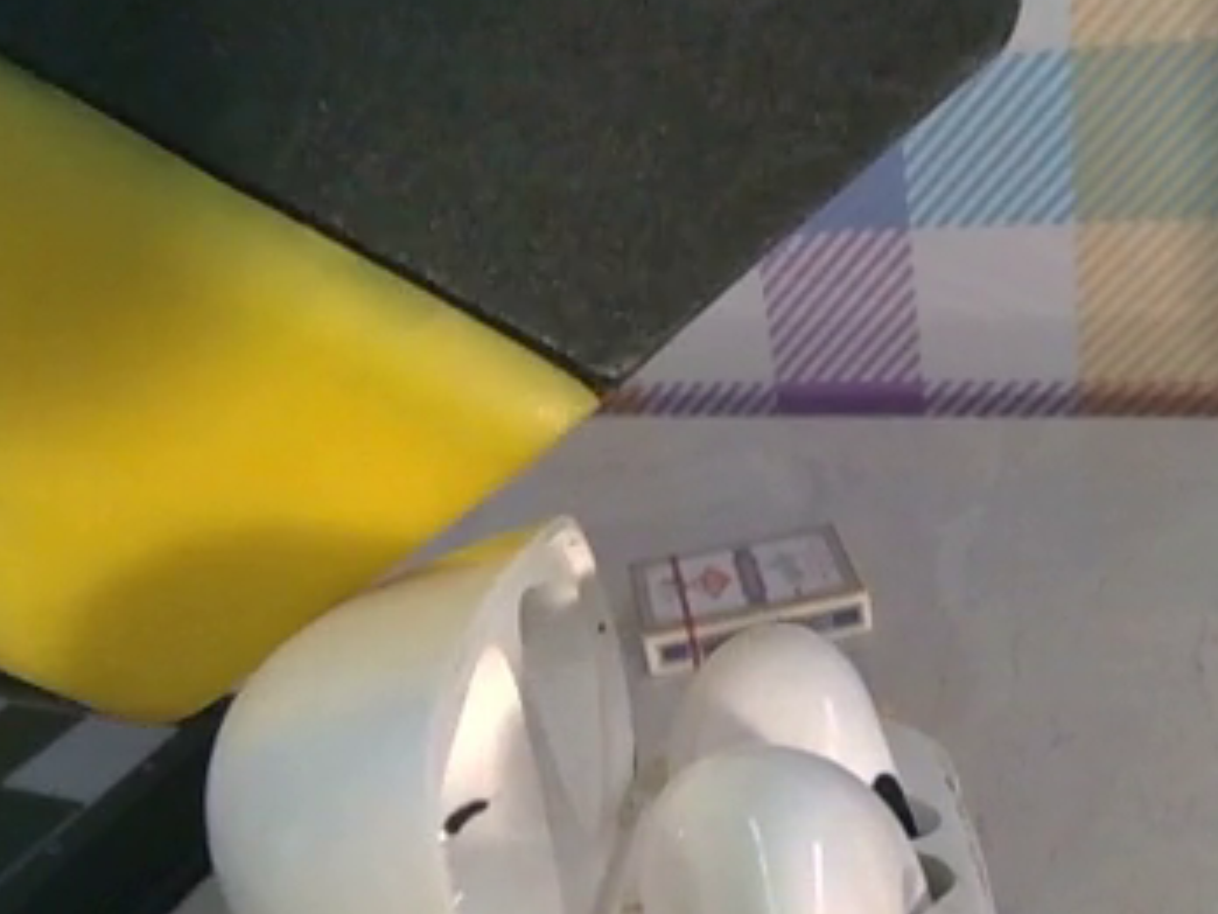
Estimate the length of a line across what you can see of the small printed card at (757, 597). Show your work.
True span ≈ 8.9 cm
Opposite edges: (637, 620), (860, 578)
Span in the image = √((860 − 637)² + (620 − 578)²) = 227 px
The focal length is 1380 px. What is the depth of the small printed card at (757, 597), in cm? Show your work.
Depth = focal length × true span / span in the image = 1380 × 8.9 / 227 = 54.1 cm
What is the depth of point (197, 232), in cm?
6.3
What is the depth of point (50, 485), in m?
0.071
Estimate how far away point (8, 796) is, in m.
0.441
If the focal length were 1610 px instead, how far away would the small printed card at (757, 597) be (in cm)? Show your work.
Depth = focal length × true span / span in the image = 1610 × 8.9 / 227 = 63.1 cm
